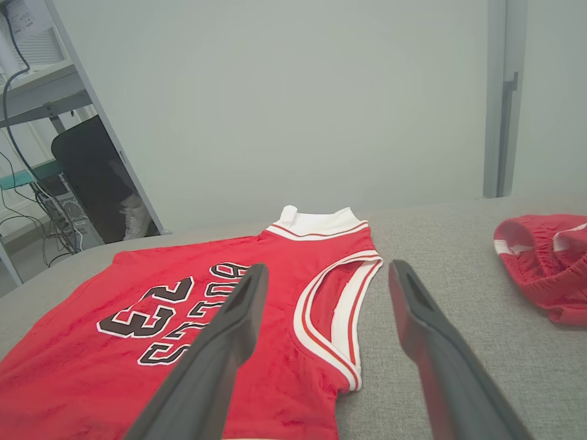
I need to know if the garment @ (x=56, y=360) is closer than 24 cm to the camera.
nope
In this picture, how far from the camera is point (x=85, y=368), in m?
The camera is 0.300 m from point (x=85, y=368).
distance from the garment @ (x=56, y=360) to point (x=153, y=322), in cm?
Straight line: 9.3 cm.
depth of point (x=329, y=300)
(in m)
0.287 m, roughly.
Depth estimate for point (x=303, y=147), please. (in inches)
29.8 in from the camera.
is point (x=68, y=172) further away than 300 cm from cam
nope
